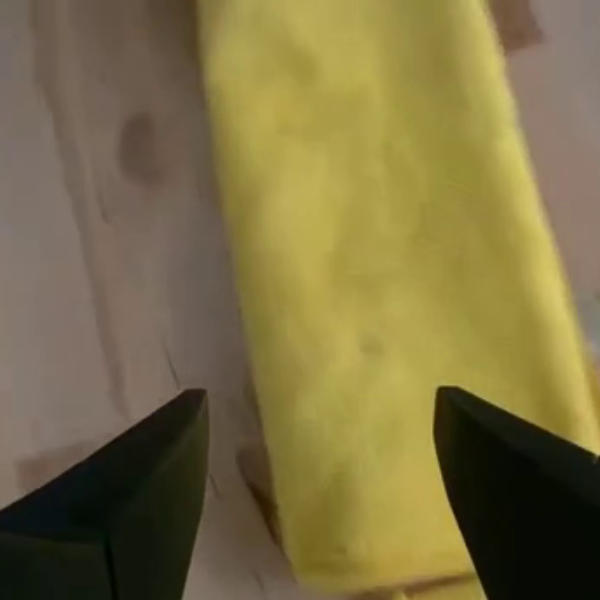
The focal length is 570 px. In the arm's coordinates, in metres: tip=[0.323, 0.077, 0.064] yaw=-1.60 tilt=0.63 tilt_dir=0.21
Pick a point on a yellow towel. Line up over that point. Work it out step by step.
Yellow towel: pixel (400, 281)
Spot straight below the gripper: (339, 427)
Offset right in the image ≈ 0.019 m
Offset up in the image ≈ 0.042 m
Image right, in the arm's axes = (cos(yaw), sin(yaw)) = (cos(-1.60), sin(-1.60)) = (-0.029, -1.000)
Image up, in the arm's axes = (-sin(yaw), cos(yaw)) = (1.000, -0.029)
Move = offset right * image right + offset up * image up = 0.019 * (-0.029, -1.000) + 0.042 * (1.000, -0.029) = (0.041, -0.020) m
New position = tip + move = (0.323, 0.077) + (0.041, -0.020) = (0.364, 0.057) m
Distance to move = sqrt(0.041^2 + (-0.020)^2) = 0.046 m
Lined up already (within 0.02 m)? 0.046 >= 0.02, so no
